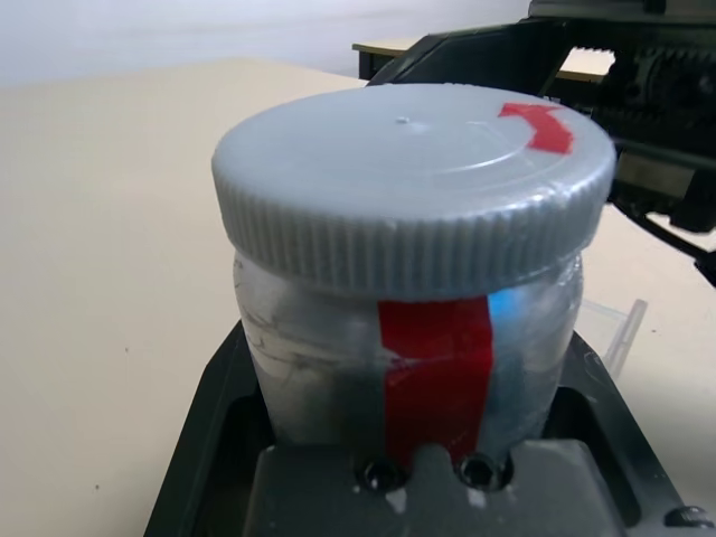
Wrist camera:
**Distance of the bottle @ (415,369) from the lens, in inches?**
Roughly 2.4 in.

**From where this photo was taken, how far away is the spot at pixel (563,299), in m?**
Maybe 0.064 m.

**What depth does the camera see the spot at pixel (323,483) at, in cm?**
Depth: 6.0 cm.

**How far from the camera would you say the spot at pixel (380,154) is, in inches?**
It's 2.5 in away.

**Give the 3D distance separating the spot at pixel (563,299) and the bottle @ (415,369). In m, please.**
It comes to 0.024 m.

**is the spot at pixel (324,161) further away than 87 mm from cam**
no

